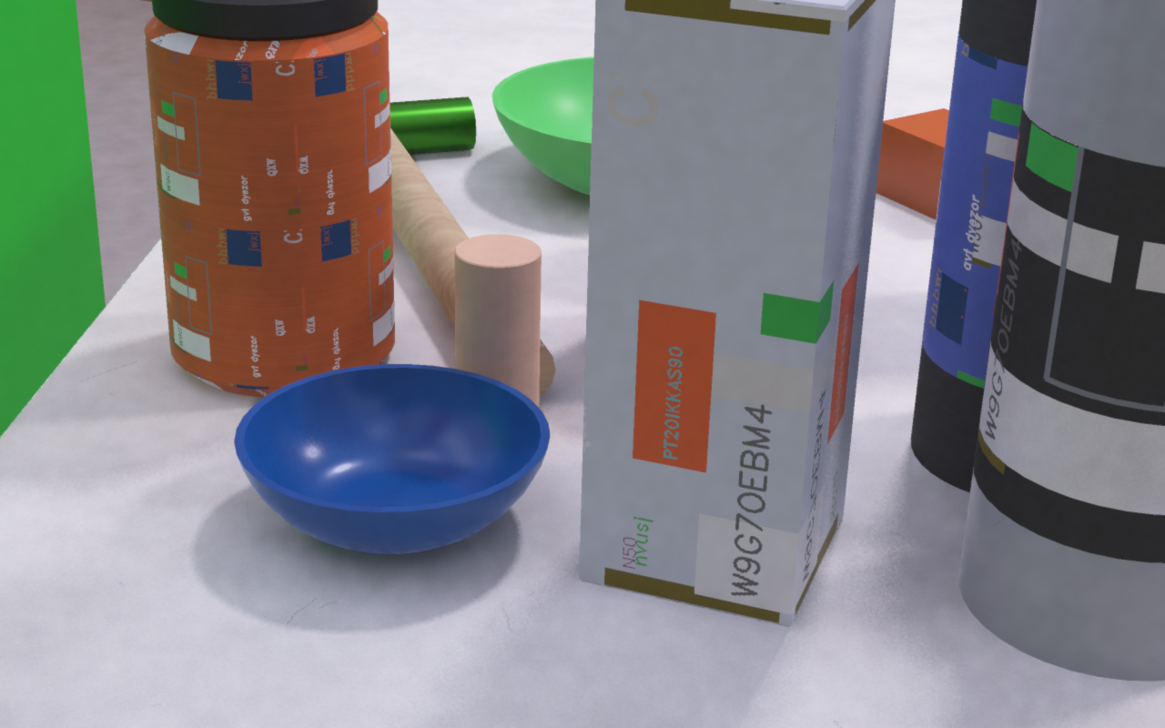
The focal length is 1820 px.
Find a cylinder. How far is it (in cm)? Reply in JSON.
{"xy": [499, 310], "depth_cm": 61.7}
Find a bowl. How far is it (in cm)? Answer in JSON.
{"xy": [392, 454], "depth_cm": 62.3}
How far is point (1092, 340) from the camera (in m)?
0.489
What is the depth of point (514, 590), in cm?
56.1
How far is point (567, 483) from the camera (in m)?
0.621
